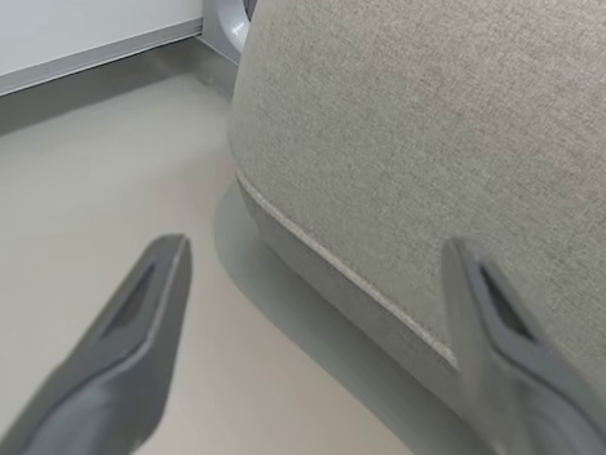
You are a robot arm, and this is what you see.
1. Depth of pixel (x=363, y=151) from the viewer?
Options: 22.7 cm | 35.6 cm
35.6 cm
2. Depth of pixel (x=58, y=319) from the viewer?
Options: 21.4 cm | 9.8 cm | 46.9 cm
46.9 cm
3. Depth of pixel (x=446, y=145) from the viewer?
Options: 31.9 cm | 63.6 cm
31.9 cm
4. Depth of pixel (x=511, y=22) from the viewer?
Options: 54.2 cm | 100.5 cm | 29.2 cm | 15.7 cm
29.2 cm
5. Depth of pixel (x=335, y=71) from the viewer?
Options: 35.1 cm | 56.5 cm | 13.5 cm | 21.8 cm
35.1 cm
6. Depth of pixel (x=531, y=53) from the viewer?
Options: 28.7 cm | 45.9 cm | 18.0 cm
28.7 cm
